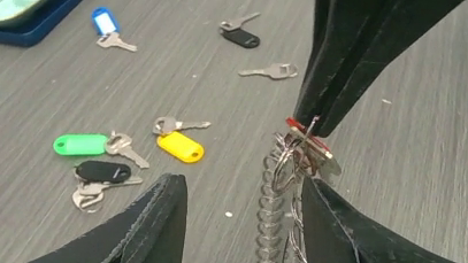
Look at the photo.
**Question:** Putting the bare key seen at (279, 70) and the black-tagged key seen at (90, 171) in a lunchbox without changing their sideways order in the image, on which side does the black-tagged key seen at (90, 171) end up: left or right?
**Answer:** left

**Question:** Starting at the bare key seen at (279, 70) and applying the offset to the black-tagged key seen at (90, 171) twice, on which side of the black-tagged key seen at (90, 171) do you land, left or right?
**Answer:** left

